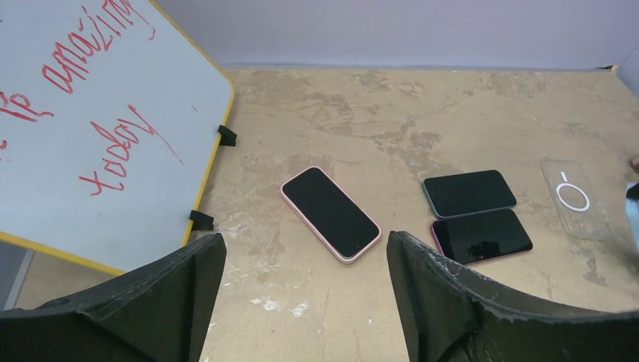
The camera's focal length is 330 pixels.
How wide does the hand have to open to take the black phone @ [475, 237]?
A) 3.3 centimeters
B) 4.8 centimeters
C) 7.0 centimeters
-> C) 7.0 centimeters
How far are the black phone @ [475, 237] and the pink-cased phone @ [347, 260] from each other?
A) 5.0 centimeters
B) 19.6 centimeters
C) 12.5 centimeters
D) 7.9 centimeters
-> B) 19.6 centimeters
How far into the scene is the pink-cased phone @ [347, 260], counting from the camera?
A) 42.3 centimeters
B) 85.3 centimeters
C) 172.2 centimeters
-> A) 42.3 centimeters
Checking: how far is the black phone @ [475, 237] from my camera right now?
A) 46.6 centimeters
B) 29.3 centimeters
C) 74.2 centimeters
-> A) 46.6 centimeters
